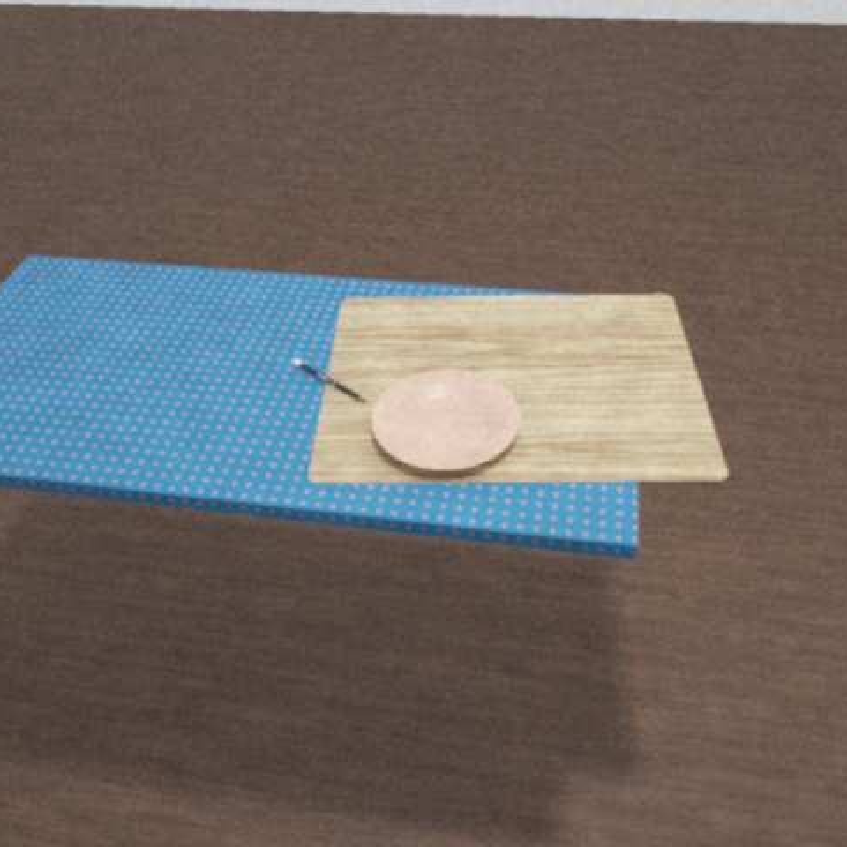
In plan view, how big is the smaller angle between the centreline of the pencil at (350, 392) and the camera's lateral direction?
41 degrees
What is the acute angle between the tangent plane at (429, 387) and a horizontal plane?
23 degrees
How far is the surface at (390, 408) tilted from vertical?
67 degrees
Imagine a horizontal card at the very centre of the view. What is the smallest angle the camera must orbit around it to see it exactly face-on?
47 degrees
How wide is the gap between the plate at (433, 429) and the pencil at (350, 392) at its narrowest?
27 mm
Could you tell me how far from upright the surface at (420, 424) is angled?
90 degrees
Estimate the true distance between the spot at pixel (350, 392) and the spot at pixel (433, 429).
140 mm
